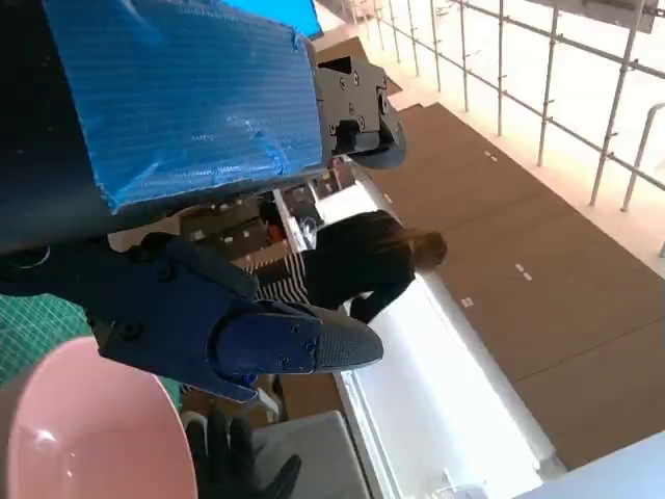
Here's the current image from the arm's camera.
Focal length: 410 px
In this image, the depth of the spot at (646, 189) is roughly 262 centimetres.
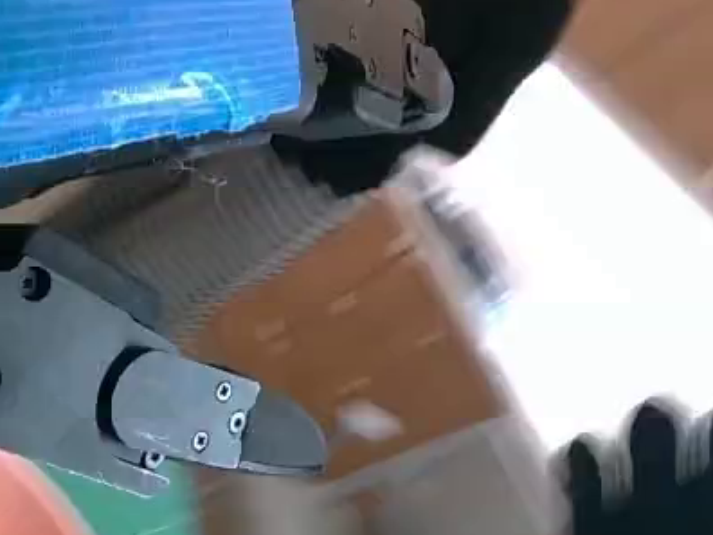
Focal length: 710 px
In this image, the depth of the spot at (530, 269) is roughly 206 centimetres.
